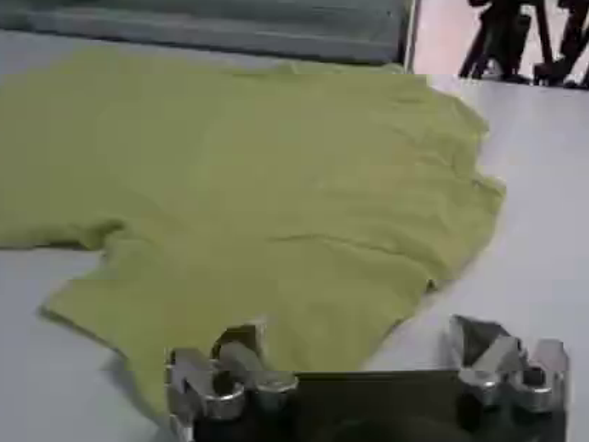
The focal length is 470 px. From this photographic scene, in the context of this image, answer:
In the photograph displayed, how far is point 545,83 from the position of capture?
1076 mm

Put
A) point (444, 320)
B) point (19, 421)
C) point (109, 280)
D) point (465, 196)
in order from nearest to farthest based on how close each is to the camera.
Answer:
1. point (19, 421)
2. point (444, 320)
3. point (109, 280)
4. point (465, 196)

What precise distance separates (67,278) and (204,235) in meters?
0.076

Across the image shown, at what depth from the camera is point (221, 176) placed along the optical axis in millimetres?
368

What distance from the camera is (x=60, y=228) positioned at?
0.991 ft

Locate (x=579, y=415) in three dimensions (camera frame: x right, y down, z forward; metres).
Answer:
(0.119, 0.082, 0.182)

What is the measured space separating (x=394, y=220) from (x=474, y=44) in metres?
1.102

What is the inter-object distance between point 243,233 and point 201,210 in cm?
4.0

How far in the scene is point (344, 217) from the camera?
1.037 feet

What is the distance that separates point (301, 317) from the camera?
0.237 metres

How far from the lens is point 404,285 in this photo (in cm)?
25.3

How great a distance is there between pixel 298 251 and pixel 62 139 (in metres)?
0.259

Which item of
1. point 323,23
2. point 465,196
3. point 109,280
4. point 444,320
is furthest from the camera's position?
point 323,23

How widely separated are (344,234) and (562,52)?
105.5 cm

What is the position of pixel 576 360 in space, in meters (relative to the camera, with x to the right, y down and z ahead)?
(0.134, 0.066, 0.208)

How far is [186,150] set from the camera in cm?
40.5

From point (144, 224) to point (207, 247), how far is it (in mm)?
49

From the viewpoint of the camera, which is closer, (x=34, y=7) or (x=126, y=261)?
(x=126, y=261)

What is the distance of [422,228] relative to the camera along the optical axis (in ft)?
0.988

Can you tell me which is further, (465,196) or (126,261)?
(465,196)

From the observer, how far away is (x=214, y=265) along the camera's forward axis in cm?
27.3

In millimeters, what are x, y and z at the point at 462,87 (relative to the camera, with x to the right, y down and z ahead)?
(212, -168, 576)

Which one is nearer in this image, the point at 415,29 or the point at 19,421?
the point at 19,421
